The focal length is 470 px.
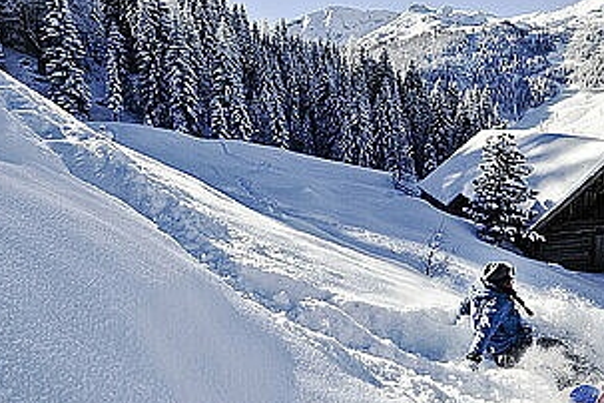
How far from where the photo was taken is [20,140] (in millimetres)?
6430

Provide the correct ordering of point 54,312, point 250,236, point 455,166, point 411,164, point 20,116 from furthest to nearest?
point 411,164
point 455,166
point 20,116
point 250,236
point 54,312

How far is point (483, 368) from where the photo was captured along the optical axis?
4.92 metres

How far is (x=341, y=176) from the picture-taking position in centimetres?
2212

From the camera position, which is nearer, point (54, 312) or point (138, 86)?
point (54, 312)

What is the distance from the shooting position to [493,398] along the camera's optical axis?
13.7 ft

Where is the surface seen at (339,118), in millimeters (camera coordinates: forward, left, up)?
(52878, -4657, 9397)

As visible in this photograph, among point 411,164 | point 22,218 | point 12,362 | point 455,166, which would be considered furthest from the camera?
point 411,164

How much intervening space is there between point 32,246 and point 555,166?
17740 mm

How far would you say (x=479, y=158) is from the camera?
21.3 meters

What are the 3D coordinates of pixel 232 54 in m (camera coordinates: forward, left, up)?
(45.38, 6.26, 13.96)

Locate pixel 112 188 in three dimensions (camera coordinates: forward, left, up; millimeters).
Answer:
(8534, 3195, 235)

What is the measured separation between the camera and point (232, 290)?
17.1 ft

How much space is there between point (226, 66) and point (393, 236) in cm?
3507

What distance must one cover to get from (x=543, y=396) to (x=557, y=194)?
12834 millimetres

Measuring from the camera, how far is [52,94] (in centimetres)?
3344

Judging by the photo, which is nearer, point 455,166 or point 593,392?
point 593,392

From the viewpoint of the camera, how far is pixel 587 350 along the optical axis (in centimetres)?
584

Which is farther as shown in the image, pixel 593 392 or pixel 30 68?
pixel 30 68

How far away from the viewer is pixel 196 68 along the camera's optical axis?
41767 mm

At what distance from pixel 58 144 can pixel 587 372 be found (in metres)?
9.65

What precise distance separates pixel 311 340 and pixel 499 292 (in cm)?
238

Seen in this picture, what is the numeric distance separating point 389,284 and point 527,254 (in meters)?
10.4
